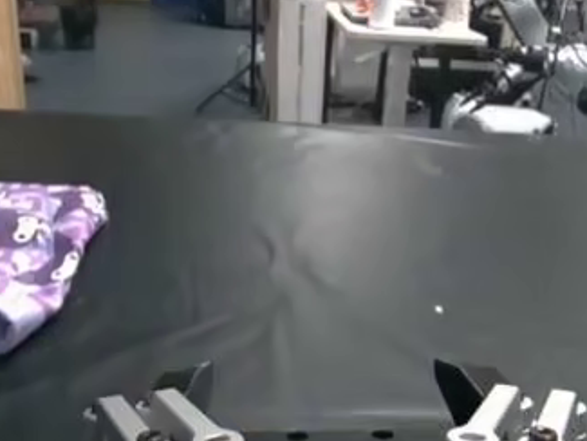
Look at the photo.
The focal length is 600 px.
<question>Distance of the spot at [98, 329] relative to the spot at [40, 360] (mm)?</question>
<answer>roughly 40 mm</answer>
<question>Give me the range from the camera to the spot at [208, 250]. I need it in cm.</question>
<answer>The spot at [208, 250] sits about 47.0 cm away.</answer>
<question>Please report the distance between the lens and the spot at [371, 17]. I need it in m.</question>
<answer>Around 1.510 m.</answer>
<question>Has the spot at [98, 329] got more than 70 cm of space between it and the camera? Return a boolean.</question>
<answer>false</answer>
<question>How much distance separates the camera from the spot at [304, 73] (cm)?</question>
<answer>About 143.5 cm from the camera.</answer>
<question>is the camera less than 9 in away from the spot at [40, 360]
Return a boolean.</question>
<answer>false</answer>
